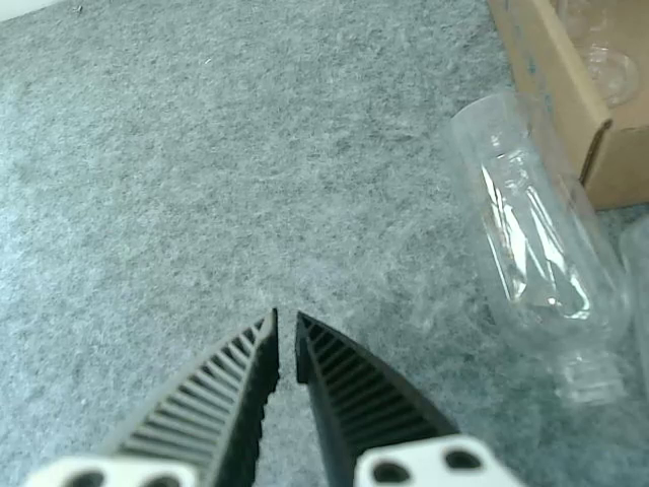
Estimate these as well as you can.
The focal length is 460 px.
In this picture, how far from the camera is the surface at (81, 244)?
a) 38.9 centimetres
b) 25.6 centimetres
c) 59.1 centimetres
b
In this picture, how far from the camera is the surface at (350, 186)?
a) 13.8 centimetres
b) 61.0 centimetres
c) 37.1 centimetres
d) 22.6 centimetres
d
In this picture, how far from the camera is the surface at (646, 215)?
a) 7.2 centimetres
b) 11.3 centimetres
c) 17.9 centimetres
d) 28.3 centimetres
c
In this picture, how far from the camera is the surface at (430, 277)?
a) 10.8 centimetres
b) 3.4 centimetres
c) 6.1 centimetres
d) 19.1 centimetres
d
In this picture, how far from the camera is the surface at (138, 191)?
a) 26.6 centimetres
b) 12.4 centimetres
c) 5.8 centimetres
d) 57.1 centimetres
a
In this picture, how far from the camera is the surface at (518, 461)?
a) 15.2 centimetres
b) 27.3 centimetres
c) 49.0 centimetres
a
